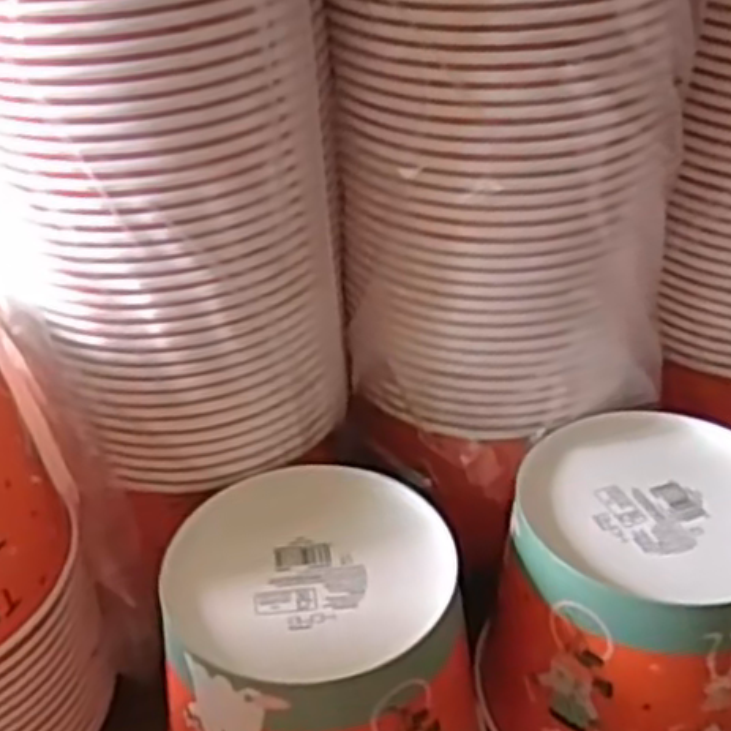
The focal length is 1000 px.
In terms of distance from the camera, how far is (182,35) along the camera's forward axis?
0.362m

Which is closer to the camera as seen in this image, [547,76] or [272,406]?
[547,76]

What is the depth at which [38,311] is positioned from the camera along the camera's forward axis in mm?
434

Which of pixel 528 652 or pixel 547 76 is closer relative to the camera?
pixel 547 76

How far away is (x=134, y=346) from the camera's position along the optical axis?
43.6 centimetres

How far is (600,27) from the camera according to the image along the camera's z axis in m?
0.392

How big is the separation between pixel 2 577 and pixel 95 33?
23.9cm

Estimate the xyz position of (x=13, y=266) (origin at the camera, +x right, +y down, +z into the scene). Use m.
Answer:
(-0.153, -0.043, 0.427)

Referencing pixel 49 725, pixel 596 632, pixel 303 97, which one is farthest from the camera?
pixel 49 725

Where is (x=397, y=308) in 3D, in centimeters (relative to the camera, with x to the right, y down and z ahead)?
(1.5, -2.7, 46.9)

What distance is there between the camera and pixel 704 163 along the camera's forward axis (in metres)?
0.485

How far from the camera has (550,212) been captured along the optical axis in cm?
42.5

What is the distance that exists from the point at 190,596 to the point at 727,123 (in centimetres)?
32.8

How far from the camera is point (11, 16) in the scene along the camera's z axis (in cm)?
35.1

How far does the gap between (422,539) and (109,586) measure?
16.7cm

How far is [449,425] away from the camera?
50.3cm

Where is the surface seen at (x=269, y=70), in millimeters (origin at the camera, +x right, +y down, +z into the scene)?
(-37, -113, 380)

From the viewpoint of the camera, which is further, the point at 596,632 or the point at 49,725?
the point at 49,725

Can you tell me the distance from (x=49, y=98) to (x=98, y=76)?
0.84 inches

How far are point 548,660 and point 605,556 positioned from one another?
5.8 centimetres

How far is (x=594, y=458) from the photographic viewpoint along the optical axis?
0.502 m

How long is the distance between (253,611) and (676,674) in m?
0.184

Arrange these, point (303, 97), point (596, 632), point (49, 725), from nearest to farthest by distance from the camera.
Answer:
point (303, 97) < point (596, 632) < point (49, 725)
